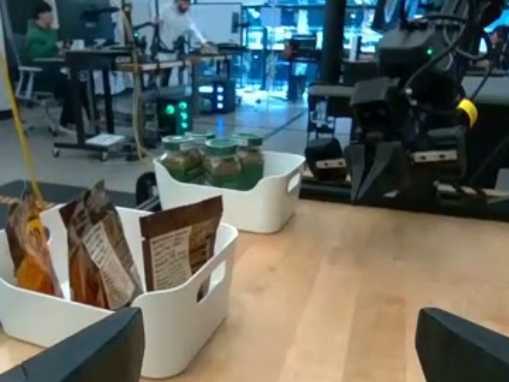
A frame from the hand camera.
* **the brown packet at (180, 229) left/right from fingers:** left by 0.053 metres
* **the brown packet at (180, 229) forward separation from the jaw tips along the gripper's pointing direction:** 0.223 metres
